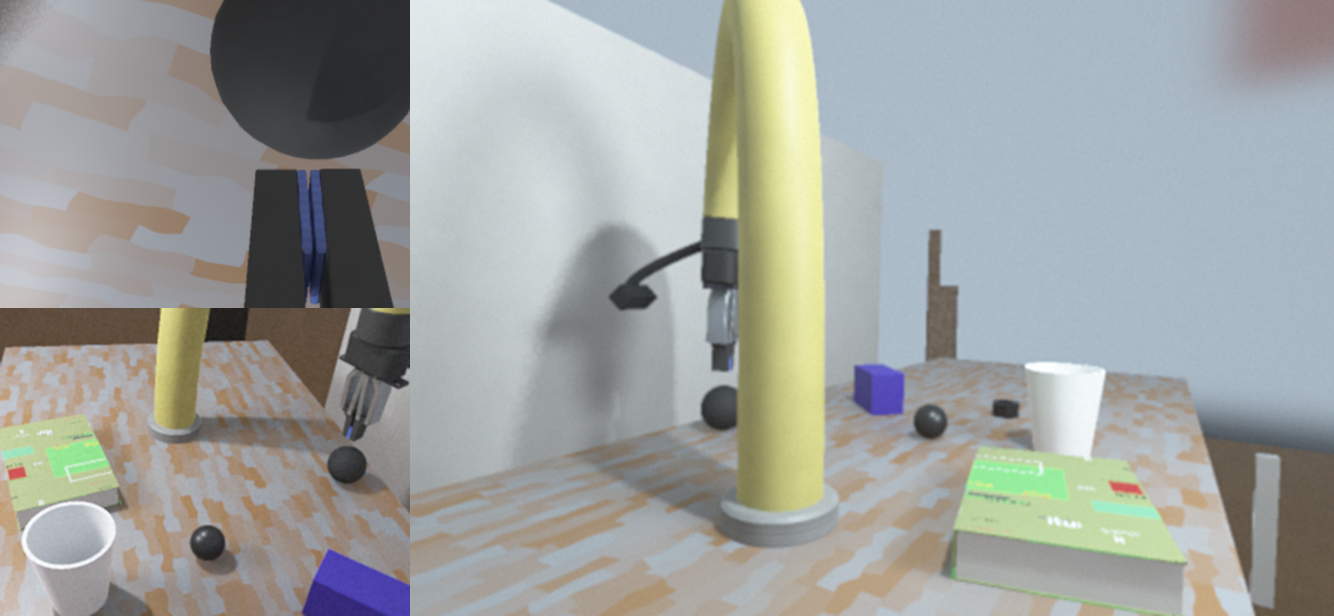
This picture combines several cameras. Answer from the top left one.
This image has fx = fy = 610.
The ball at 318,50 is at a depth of 0.13 m.
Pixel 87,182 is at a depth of 0.25 m.
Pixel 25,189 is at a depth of 0.26 m.
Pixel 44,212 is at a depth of 0.27 m.
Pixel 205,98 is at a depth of 0.21 m.
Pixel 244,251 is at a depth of 0.28 m.
